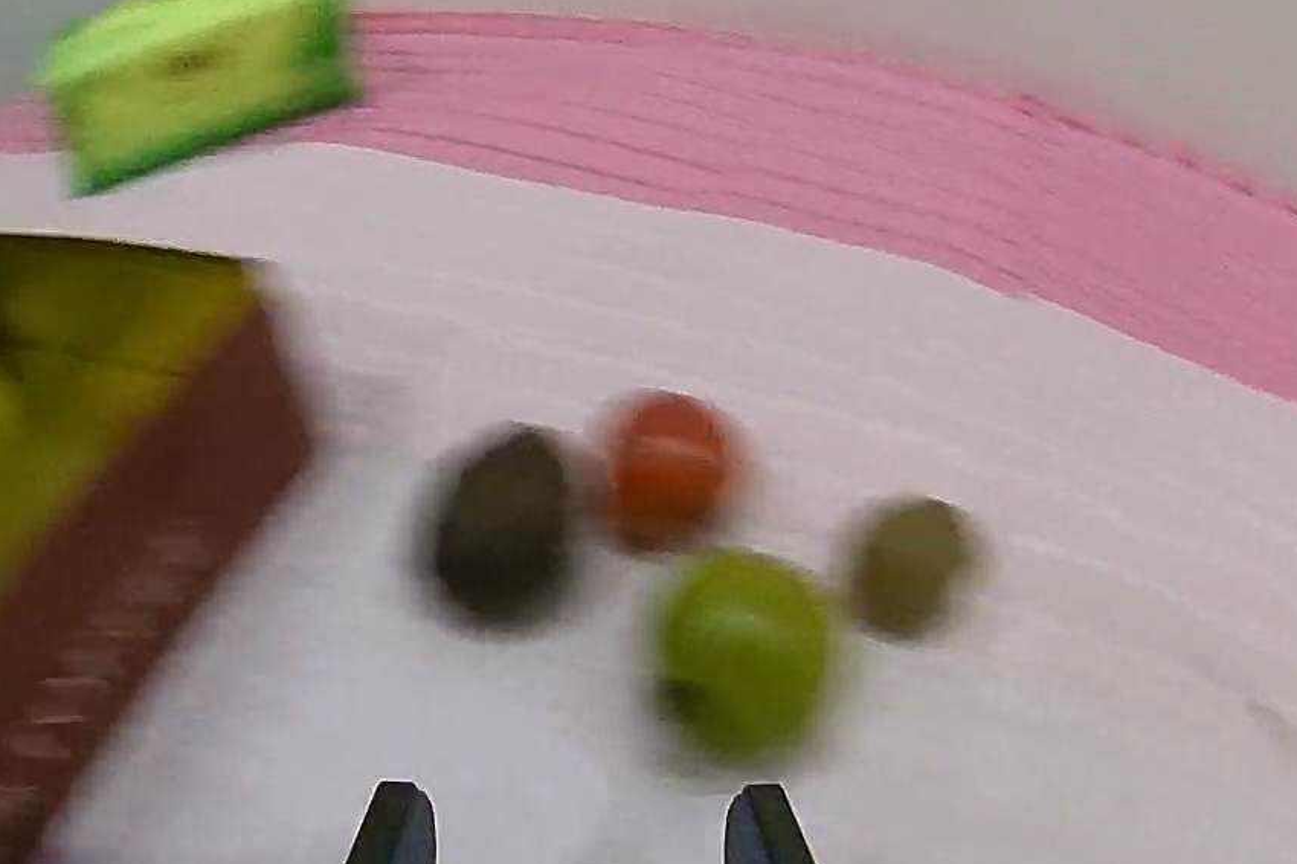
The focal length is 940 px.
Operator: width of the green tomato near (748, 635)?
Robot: approx. 3 cm
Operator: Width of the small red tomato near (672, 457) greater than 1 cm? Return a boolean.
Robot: true
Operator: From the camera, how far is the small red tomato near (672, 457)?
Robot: approx. 18 cm
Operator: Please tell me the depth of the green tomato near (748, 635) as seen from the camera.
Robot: approx. 15 cm
